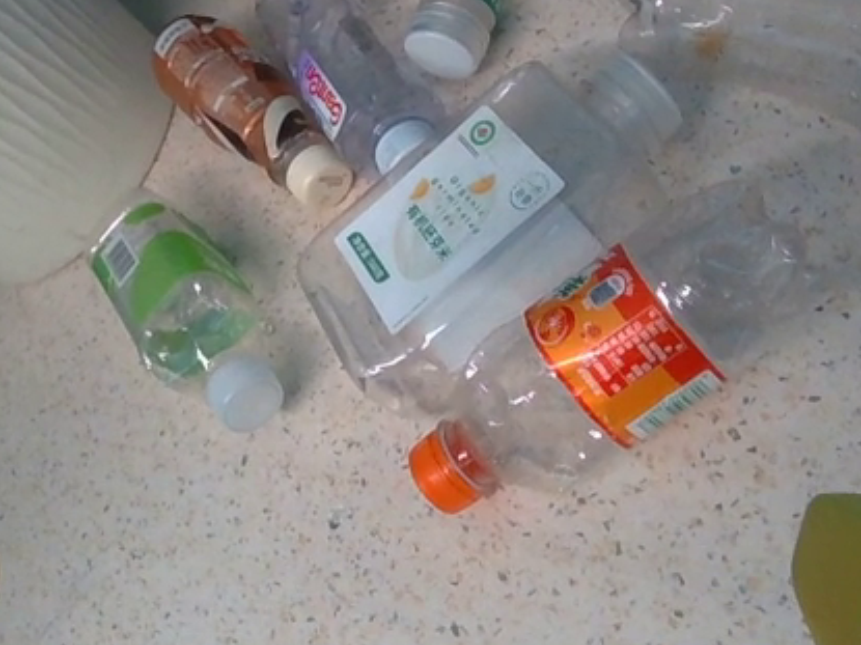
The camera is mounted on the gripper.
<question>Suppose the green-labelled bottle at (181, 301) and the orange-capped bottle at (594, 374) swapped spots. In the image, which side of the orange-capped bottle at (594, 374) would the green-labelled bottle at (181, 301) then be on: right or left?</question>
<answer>Right.</answer>
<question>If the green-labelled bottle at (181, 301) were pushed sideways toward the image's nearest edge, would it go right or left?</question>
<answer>Left.</answer>
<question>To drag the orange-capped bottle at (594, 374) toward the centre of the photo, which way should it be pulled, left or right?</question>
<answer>Left.</answer>
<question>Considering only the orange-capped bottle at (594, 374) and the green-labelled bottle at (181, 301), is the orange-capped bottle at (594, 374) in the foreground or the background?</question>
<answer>The foreground.</answer>
